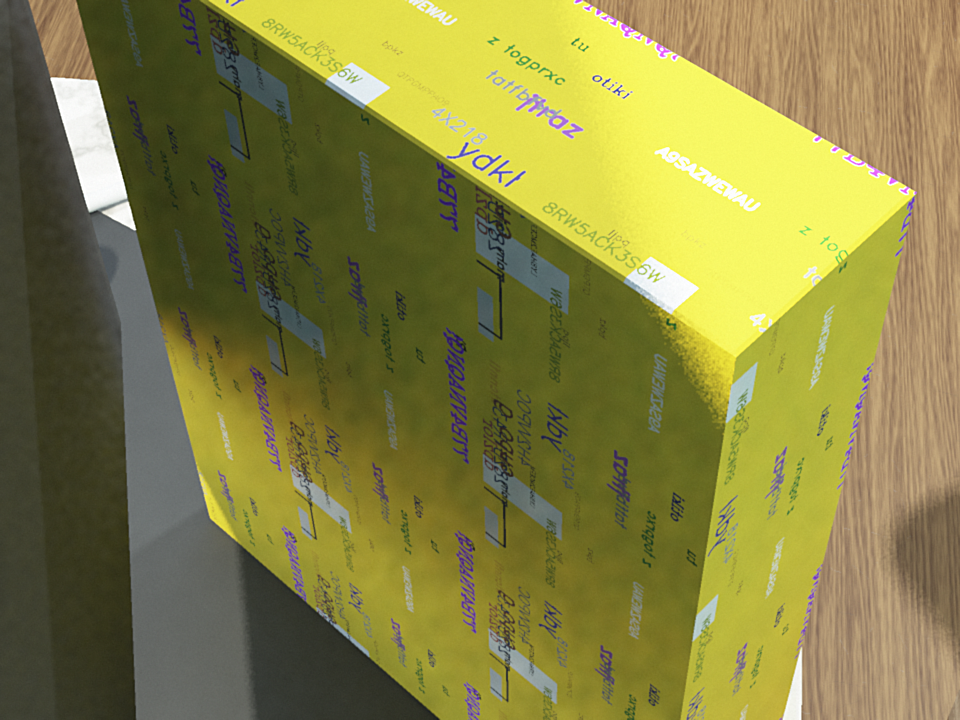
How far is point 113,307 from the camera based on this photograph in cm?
51.9

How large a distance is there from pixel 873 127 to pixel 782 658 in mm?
1422

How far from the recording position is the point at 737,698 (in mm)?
456

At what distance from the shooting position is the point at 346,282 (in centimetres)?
41.3

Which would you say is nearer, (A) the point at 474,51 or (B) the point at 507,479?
(A) the point at 474,51

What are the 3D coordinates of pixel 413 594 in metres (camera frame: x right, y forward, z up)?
(-0.020, 0.508, -0.071)

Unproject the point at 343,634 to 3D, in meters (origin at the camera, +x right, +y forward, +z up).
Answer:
(-0.047, 0.580, -0.095)

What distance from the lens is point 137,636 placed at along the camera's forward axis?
0.583 m

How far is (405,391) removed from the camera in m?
0.426

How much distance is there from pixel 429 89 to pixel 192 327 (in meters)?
0.175

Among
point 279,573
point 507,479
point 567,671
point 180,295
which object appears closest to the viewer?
point 507,479

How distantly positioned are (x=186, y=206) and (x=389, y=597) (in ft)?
0.471

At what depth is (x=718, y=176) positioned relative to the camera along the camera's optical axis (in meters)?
0.341

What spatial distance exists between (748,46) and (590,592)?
156.1cm

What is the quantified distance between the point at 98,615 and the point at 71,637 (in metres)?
0.041

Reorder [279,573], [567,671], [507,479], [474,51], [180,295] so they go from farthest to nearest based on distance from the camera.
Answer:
[279,573] > [180,295] > [567,671] > [507,479] > [474,51]

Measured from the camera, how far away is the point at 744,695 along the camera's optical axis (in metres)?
0.460

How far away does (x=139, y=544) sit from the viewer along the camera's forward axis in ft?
1.991

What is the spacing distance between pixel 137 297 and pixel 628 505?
355mm

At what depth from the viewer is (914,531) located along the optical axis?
4.868ft

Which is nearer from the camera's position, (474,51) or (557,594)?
(474,51)

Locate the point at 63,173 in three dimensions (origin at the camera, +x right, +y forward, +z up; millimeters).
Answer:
(-112, 452, 50)
